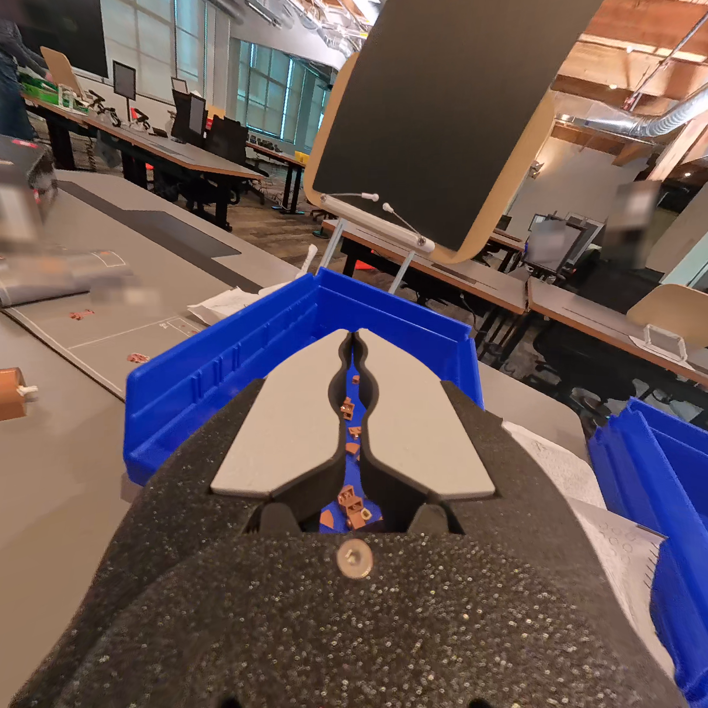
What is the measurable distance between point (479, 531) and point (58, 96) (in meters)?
4.143

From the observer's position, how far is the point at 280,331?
32.7cm

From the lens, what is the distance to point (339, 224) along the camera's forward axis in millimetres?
528

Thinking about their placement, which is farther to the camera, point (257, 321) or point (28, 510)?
point (257, 321)

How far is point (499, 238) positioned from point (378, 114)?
344.4 cm

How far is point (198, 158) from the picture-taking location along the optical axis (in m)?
2.323

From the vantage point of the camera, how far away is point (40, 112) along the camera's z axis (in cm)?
269.1

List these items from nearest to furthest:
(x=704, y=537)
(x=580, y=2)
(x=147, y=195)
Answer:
(x=704, y=537)
(x=580, y=2)
(x=147, y=195)

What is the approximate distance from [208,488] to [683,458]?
55.4 cm

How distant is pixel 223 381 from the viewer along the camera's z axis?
24.6cm

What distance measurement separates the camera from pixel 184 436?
21.8cm

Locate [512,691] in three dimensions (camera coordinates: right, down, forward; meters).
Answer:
(0.020, 0.043, 0.038)

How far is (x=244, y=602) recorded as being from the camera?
4.4cm

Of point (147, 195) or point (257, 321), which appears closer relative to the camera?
point (257, 321)

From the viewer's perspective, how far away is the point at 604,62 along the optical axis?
14.256 feet

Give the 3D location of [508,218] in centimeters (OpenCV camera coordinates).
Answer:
(235.7, -206.5, 452.6)

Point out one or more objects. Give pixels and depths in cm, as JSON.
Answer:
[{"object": "white peg", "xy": [27, 391], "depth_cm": 23.1}]

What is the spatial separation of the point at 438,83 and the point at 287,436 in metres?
0.540
